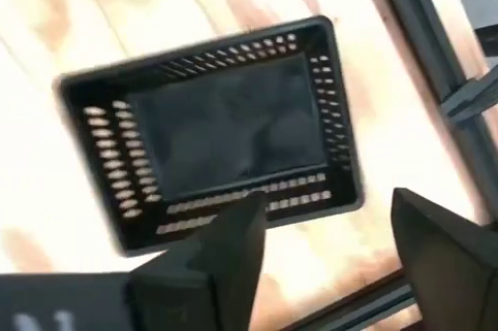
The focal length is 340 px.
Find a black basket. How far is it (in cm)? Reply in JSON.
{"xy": [158, 125], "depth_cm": 24.8}
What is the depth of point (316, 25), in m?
0.18
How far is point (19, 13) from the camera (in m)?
0.23
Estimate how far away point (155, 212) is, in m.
0.23
